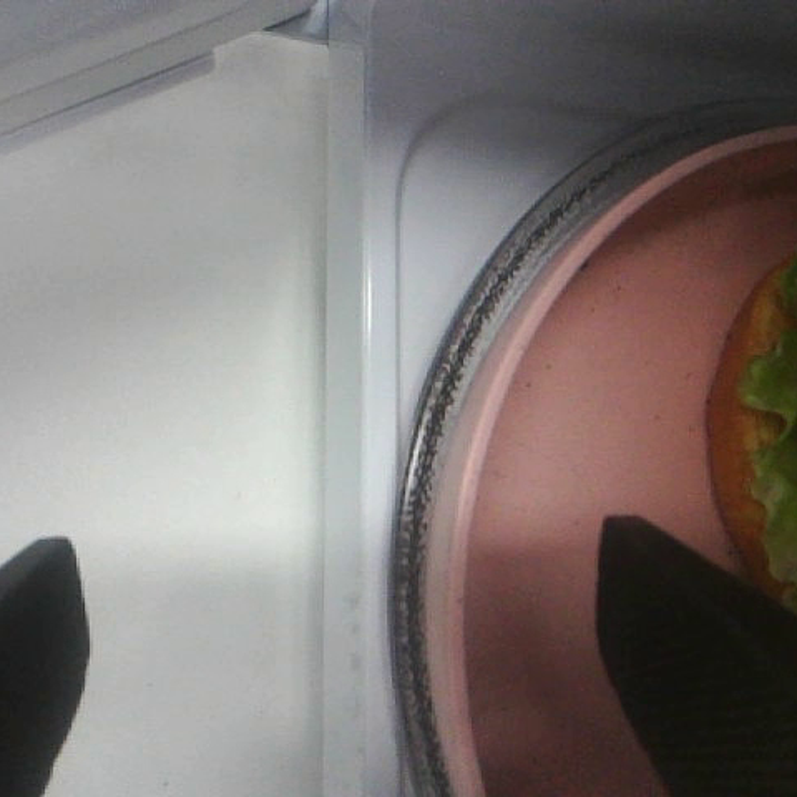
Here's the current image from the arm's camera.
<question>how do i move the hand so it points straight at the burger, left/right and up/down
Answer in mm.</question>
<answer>Right by 89 millimetres; up by 9 millimetres.</answer>
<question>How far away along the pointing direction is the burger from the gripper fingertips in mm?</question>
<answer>About 47 millimetres.</answer>
